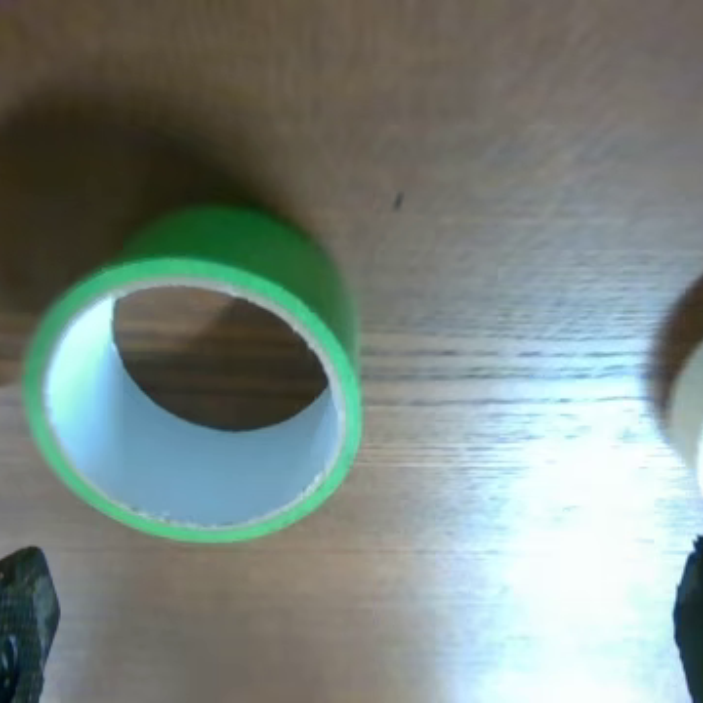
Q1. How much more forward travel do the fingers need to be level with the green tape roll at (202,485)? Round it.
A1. 0.09 meters

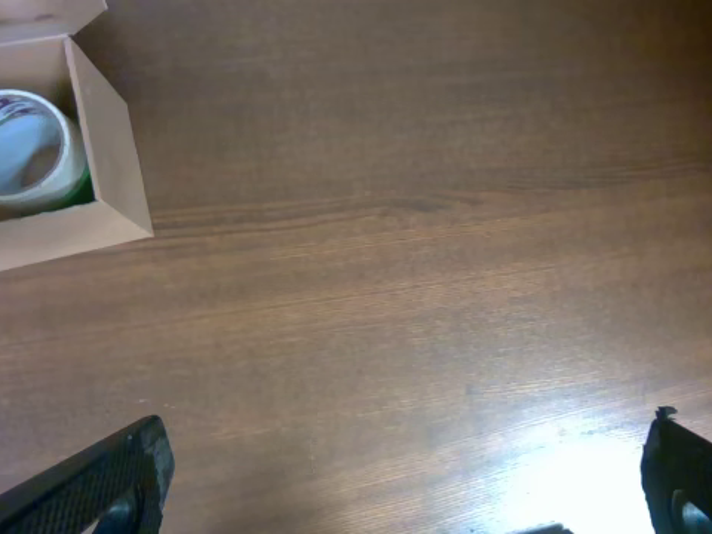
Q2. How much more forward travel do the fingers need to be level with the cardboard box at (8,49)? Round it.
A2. 0.32 meters

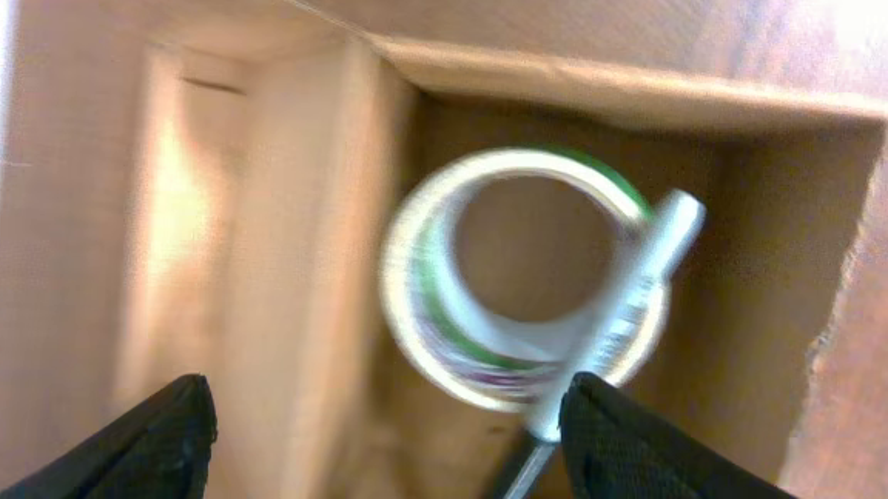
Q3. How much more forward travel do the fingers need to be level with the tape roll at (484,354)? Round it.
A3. 0.08 meters

